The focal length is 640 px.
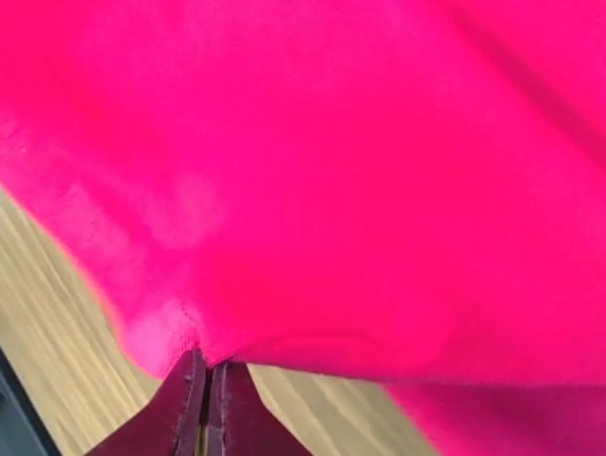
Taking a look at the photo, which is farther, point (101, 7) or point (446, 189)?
point (101, 7)

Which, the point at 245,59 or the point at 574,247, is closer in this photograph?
the point at 574,247

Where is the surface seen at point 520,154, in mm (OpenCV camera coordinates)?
(45, -15, 141)

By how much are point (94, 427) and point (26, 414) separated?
8.3cm

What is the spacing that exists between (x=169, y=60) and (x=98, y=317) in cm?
13.0

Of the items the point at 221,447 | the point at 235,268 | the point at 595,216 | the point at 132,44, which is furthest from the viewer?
the point at 132,44

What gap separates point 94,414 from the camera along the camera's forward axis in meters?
0.29

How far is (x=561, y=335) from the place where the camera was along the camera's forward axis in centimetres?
14.0

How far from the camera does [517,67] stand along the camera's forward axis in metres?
0.14

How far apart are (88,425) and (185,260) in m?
0.18

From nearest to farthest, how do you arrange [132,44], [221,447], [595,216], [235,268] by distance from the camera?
[221,447], [595,216], [235,268], [132,44]

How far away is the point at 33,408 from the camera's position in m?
0.35

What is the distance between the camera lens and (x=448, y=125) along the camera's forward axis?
0.487 ft

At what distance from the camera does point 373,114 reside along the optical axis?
15.8 cm

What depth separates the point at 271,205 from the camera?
0.17m

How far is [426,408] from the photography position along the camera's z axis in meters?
0.17

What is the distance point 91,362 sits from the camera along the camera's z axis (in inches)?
11.05

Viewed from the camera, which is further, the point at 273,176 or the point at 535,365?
the point at 273,176

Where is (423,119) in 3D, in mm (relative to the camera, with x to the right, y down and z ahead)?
(27, -24, 151)

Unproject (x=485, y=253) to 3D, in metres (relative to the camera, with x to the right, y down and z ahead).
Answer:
(0.040, 0.006, 0.147)

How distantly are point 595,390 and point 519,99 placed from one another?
0.07 metres

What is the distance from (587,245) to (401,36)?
0.06 m

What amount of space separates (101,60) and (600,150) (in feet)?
0.45
